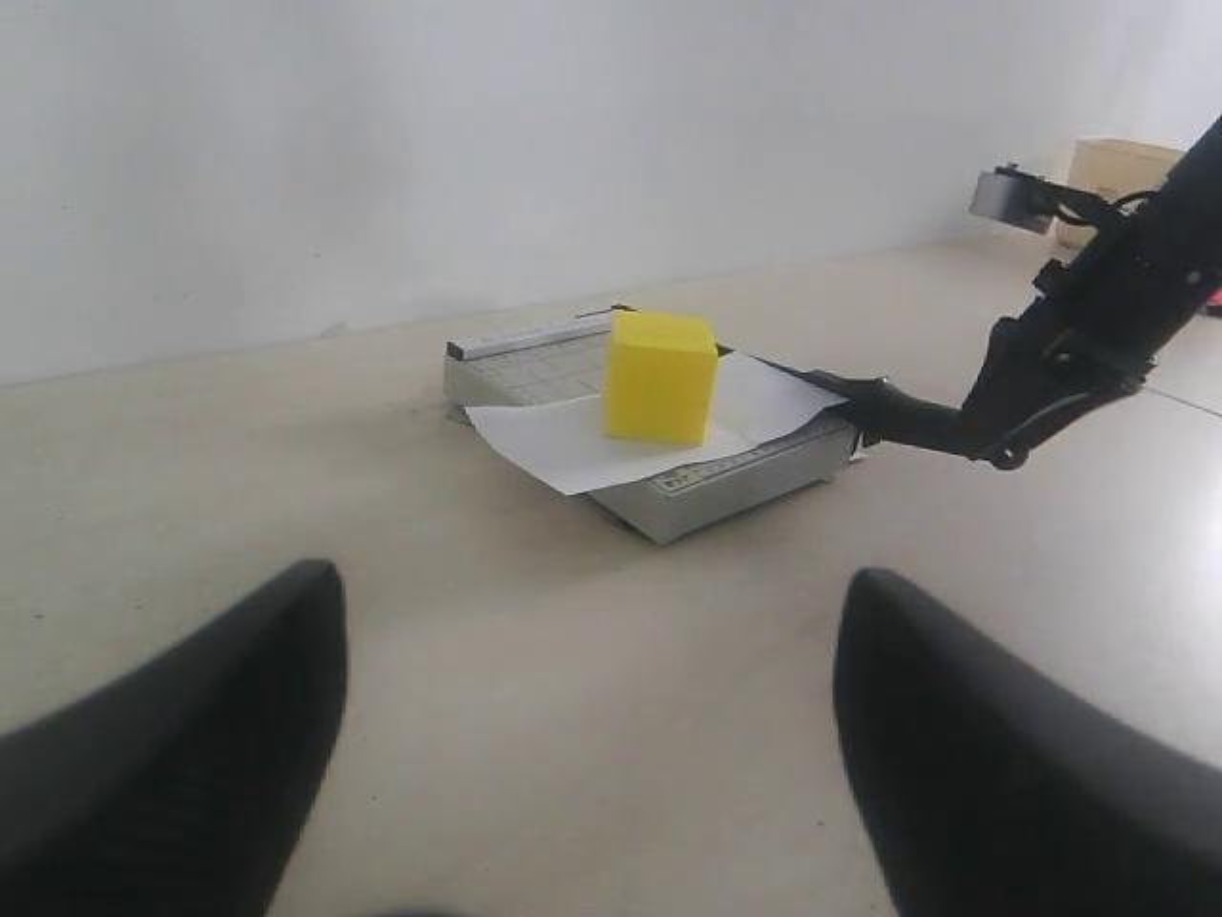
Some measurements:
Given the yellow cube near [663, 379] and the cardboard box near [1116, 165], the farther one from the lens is the cardboard box.
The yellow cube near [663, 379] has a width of 65 mm.
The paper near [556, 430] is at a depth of 552 mm.
